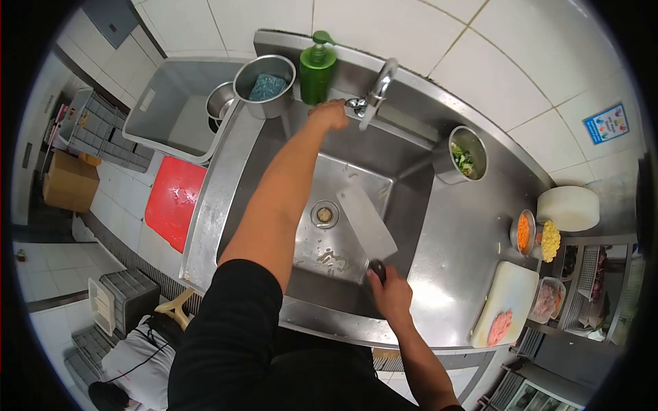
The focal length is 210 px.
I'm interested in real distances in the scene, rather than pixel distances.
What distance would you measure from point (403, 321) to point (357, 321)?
0.183 metres

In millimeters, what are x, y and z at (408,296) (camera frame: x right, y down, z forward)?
(166, 198, 405)

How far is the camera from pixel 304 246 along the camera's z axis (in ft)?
2.823

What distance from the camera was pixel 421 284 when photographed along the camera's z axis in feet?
1.731

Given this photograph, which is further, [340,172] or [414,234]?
[340,172]

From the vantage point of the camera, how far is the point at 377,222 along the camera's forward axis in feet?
1.602

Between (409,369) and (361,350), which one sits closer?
(409,369)

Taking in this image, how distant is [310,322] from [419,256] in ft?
1.128

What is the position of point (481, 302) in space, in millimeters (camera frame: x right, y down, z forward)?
(524, 338, 541)

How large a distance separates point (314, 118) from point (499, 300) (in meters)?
0.834

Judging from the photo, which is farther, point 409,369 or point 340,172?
point 340,172

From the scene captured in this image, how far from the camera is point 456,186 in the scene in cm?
56.8

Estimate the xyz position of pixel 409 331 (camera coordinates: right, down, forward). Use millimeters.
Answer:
(154, 253, 349)

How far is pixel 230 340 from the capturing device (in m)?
0.142

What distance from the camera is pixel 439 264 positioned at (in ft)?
1.759

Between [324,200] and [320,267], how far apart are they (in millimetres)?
286

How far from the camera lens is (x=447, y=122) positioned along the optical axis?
1.693 feet

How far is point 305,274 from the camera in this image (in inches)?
32.82

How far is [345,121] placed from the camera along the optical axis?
1.496ft

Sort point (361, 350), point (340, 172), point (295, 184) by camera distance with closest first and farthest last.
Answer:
point (295, 184) → point (361, 350) → point (340, 172)

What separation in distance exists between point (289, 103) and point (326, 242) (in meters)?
0.570

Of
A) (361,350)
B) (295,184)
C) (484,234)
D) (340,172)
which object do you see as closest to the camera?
(295,184)

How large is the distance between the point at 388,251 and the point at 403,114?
38.4cm
